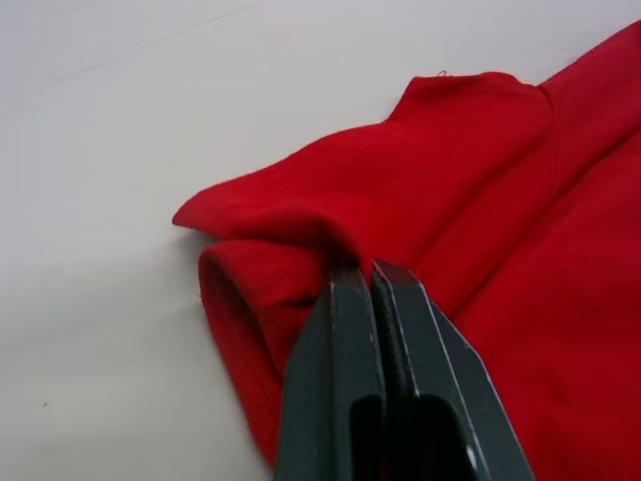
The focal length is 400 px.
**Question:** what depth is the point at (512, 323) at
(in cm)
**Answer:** The camera sees the point at (512, 323) at a depth of 10.1 cm.

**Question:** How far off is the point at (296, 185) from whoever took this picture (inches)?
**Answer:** Relative to the camera, the point at (296, 185) sits at a depth of 4.6 in.

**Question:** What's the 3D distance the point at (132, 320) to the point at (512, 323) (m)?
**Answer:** The 3D distance between the point at (132, 320) and the point at (512, 323) comes to 0.100 m.

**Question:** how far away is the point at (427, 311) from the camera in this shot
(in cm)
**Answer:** In camera coordinates, the point at (427, 311) has a depth of 6.7 cm.

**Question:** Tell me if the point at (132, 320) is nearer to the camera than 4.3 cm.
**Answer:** No

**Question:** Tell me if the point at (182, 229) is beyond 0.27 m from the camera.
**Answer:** No

